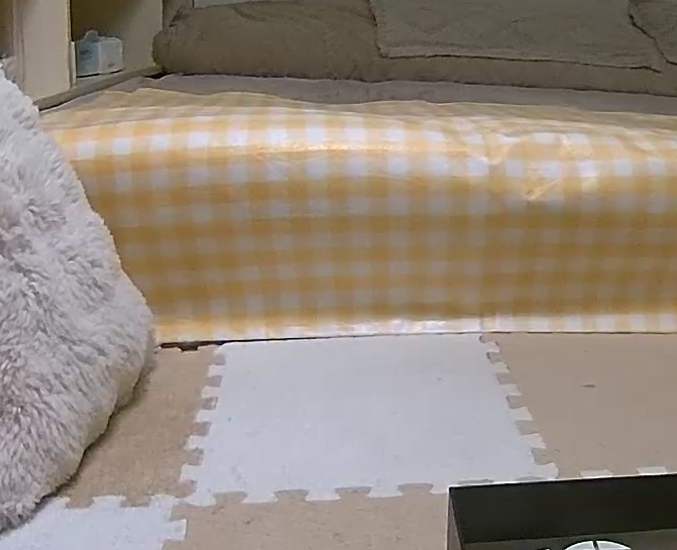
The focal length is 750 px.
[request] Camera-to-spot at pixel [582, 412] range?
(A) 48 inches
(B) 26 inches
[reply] (B)
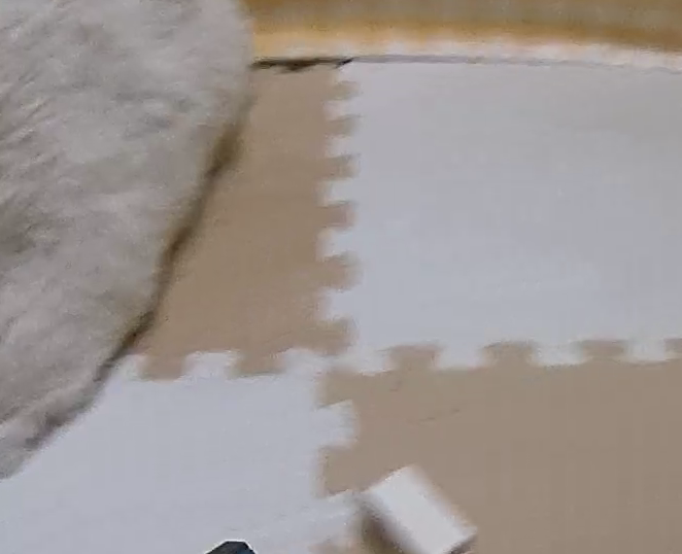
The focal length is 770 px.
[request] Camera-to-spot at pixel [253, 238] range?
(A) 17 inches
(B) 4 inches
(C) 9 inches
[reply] (A)
